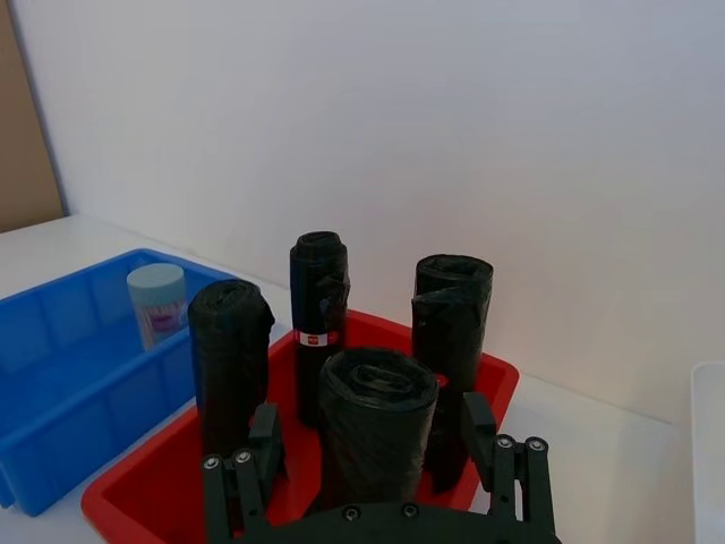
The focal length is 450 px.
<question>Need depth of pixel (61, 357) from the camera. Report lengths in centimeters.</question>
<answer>42.7</answer>
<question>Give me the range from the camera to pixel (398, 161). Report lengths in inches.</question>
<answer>17.0</answer>
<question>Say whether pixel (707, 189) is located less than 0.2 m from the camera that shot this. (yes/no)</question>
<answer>No</answer>
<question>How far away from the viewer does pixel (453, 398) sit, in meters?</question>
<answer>0.292</answer>
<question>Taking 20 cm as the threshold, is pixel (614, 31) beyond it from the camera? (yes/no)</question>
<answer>Yes</answer>
